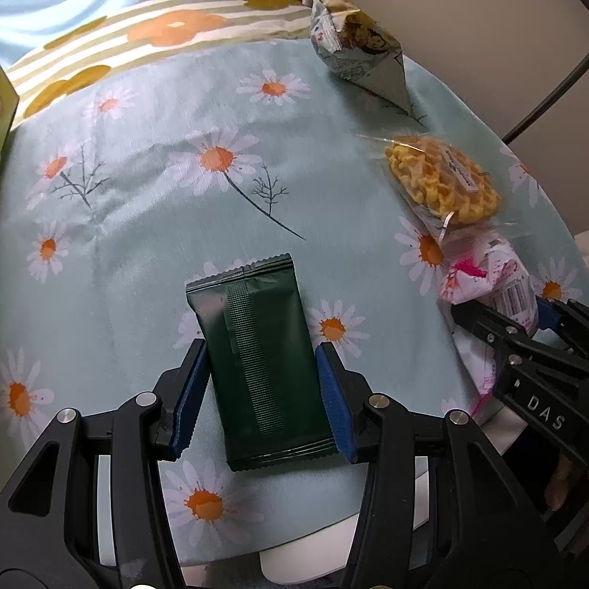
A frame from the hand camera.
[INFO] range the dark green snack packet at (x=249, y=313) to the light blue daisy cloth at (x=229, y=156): 11.0 cm
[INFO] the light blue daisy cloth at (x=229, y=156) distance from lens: 17.2 cm
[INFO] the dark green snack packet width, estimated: 4.3 cm
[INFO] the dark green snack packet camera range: 12.0 cm
